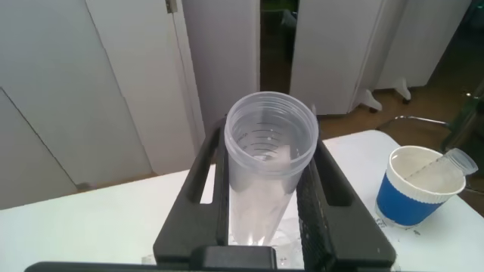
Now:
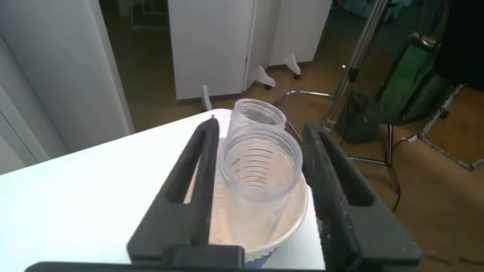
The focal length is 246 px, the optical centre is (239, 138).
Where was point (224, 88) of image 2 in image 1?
[330, 108]
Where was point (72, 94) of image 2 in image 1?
[223, 106]
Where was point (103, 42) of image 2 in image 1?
[256, 71]
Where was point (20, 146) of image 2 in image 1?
[195, 140]
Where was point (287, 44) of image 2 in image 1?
[399, 69]
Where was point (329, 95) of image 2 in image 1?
[445, 123]
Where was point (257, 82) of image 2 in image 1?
[363, 105]
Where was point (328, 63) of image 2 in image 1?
[444, 88]
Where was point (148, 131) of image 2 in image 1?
[332, 140]
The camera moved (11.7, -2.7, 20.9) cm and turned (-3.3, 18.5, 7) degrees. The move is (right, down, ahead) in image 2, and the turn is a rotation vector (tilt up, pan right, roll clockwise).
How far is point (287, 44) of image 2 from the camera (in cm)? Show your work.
In image 1: (399, 69)
Lens distortion: small
Without the rotation = (399, 69) rotated by (3.3, -18.5, -7) degrees = (296, 51)
Disparity in x = 296 − 287 = 9 px, too small to triangulate
Estimated depth ≈ 169.6 cm
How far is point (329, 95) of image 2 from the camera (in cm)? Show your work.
In image 1: (445, 123)
Lens distortion: small
Without the rotation = (445, 123) rotated by (3.3, -18.5, -7) degrees = (333, 96)
Disparity in x = 333 − 329 = 4 px, too small to triangulate
Estimated depth ≈ 144.7 cm
